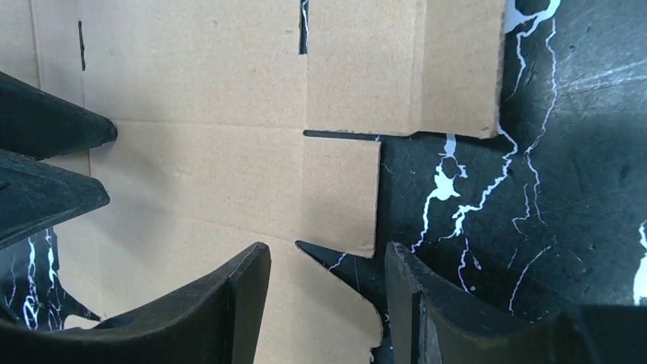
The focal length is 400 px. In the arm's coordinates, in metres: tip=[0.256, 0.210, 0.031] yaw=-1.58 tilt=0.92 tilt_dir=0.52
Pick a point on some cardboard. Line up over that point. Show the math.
Cardboard: pixel (170, 53)
Where the gripper would land: (349, 243)
Offset right in the picture: about -0.107 m
Offset up in the picture: about 0.089 m
Picture right, in the arm's axes = (cos(yaw), sin(yaw)) = (cos(-1.58), sin(-1.58)) = (-0.009, -1.000)
Picture up, in the arm's axes = (-sin(yaw), cos(yaw)) = (1.000, -0.009)
Move = offset right * picture right + offset up * picture up = -0.107 * (-0.009, -1.000) + 0.089 * (1.000, -0.009) = (0.090, 0.106) m
Target = tip + move = (0.256, 0.210) + (0.090, 0.106) = (0.346, 0.316) m
Length of the move = sqrt(0.090^2 + 0.106^2) = 0.139 m
Lined up already (within 0.02 m)? 0.139 >= 0.02, so no
